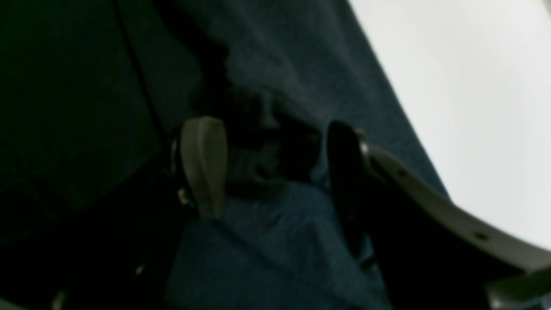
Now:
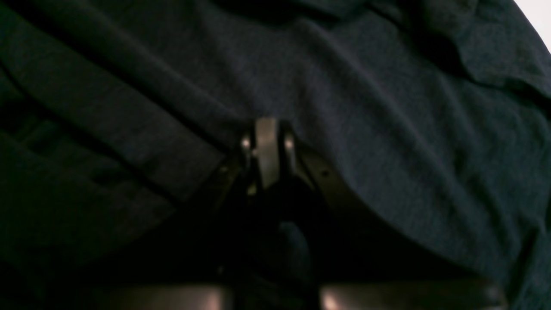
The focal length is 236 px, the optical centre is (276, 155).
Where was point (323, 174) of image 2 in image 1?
on the gripper
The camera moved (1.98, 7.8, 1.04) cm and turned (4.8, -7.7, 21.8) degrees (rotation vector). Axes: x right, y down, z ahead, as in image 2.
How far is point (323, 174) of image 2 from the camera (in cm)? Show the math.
Match in image 1: it moves with the camera, so can't triangulate
Estimated depth: about 8.1 cm
